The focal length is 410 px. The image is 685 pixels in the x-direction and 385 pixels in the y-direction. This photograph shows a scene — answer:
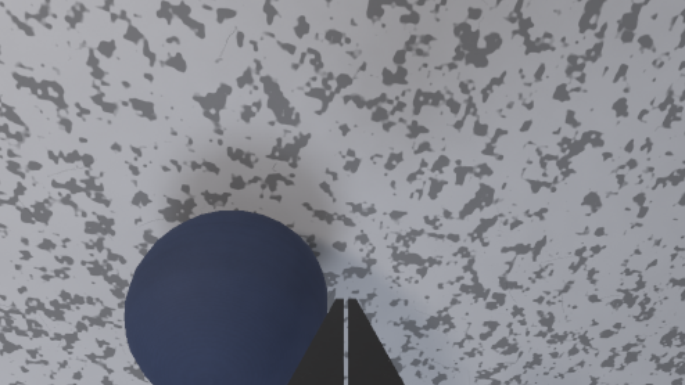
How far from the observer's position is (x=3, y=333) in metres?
0.187

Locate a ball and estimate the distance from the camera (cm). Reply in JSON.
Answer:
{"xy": [225, 309], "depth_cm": 11.1}

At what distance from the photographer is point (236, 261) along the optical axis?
0.118 meters

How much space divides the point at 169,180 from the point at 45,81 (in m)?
0.051

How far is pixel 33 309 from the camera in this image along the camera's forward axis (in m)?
0.183

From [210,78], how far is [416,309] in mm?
131

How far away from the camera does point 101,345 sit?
0.628 ft

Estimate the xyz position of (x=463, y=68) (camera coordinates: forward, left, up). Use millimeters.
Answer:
(146, -43, 44)

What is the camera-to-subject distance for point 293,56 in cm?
14.4

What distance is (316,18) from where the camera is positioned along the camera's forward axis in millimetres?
139

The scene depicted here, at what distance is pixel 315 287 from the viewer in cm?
13.1

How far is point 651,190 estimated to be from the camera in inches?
6.53

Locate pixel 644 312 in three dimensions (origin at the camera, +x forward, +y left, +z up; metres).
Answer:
(0.191, -0.145, -0.058)
